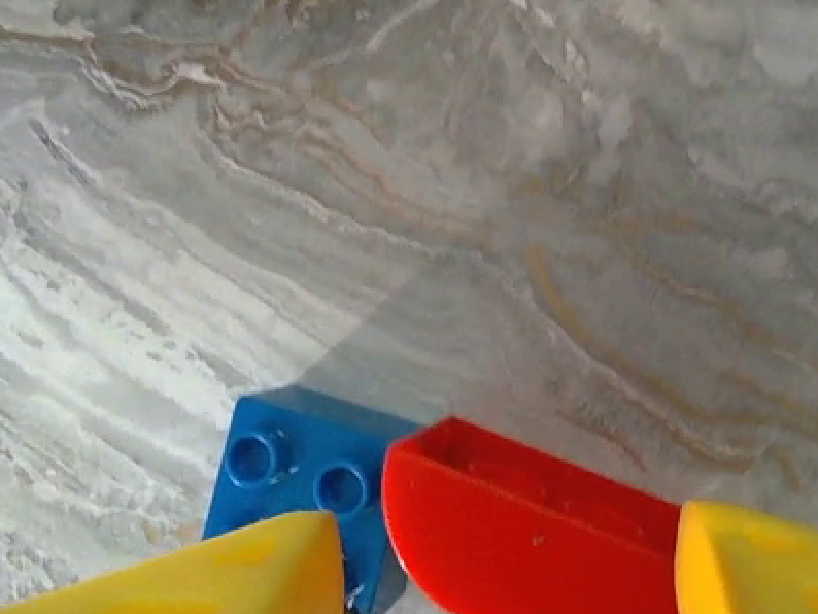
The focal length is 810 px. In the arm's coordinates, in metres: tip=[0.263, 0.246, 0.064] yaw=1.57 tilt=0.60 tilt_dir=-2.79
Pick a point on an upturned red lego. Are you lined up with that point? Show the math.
Upturned red lego: pixel (540, 540)
Going straight down, the gripper lands at: (531, 524)
Gap right in the picture: about 0.001 m
Gap up in the picture: about -0.002 m
Picture right, in the arm's axes = (cos(yaw), sin(yaw)) = (cos(1.57), sin(1.57)) = (0.001, 1.000)
Picture up, in the arm's axes = (-sin(yaw), cos(yaw)) = (-1.000, 0.001)
Move = gap right * picture right + gap up * picture up = 0.001 * (0.001, 1.000) + (-0.002) * (-1.000, 0.001) = (0.002, 0.001) m
Goal = tip + move = (0.263, 0.246) + (0.002, 0.001) = (0.265, 0.247) m
Length of the move = sqrt(0.002^2 + 0.001^2) = 0.002 m
Lined up (within 0.02 m)? 0.002 < 0.02, so yes
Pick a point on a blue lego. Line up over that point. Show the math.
Blue lego: pixel (297, 479)
Going straight down, the gripper lands at: (531, 524)
Gap right in the picture: about -0.042 m
Gap up in the picture: about 0.002 m
Picture right, in the arm's axes = (cos(yaw), sin(yaw)) = (cos(1.57), sin(1.57)) = (0.001, 1.000)
Picture up, in the arm's axes = (-sin(yaw), cos(yaw)) = (-1.000, 0.001)
Move = gap right * picture right + gap up * picture up = -0.042 * (0.001, 1.000) + 0.002 * (-1.000, 0.001) = (-0.002, -0.042) m
Goal = tip + move = (0.263, 0.246) + (-0.002, -0.042) = (0.261, 0.204) m
Length of the move = sqrt((-0.002)^2 + (-0.042)^2) = 0.042 m
Already lined up (within 0.02 m)? 0.042 >= 0.02, so no
